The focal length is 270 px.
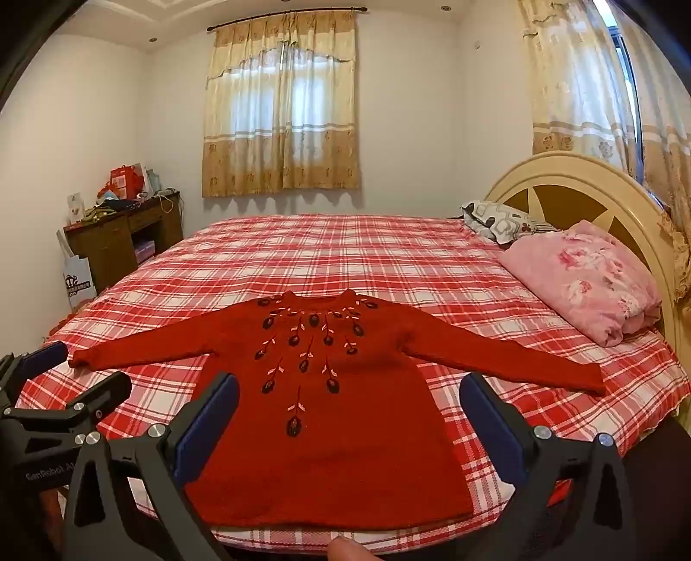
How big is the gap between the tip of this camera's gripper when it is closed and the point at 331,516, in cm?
19.9

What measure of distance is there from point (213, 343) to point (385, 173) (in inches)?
83.62

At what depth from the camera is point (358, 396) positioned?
1.132 feet

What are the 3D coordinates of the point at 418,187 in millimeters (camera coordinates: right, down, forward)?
(629, -954, 2183)

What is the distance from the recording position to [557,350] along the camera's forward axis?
1.284ft

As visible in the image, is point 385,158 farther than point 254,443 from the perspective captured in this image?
Yes

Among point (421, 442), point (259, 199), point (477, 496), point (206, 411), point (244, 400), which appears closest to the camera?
point (206, 411)

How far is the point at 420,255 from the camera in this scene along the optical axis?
0.883m

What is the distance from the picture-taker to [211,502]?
0.641 feet

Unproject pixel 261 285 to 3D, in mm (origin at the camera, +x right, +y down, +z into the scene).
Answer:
(-227, -24, 668)

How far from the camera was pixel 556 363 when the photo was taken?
1.148ft

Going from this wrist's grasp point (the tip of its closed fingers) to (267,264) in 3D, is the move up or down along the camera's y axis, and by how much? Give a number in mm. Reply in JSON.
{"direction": "up", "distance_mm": 129}

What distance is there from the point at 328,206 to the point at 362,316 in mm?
1938

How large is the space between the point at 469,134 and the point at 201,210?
8.465 feet

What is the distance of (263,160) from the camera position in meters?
2.010

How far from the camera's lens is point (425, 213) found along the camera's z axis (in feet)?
7.500

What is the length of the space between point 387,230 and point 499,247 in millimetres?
520

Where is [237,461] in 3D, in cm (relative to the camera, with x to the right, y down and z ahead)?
(-13.2, 19.9, 24.9)

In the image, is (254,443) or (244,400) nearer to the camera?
(254,443)

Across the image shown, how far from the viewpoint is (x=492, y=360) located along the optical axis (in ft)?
1.264

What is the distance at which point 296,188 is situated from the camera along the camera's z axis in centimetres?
219.1

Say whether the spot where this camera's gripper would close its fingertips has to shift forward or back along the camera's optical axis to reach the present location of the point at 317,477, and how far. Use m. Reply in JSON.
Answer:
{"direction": "forward", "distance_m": 0.111}

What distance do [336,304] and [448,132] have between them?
7.226ft

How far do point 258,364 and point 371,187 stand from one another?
2.106 meters

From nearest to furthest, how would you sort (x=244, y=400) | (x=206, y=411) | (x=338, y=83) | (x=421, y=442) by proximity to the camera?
(x=206, y=411)
(x=421, y=442)
(x=244, y=400)
(x=338, y=83)

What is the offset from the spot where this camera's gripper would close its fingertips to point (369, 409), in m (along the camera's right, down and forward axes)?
(0.027, 0.115, 0.196)
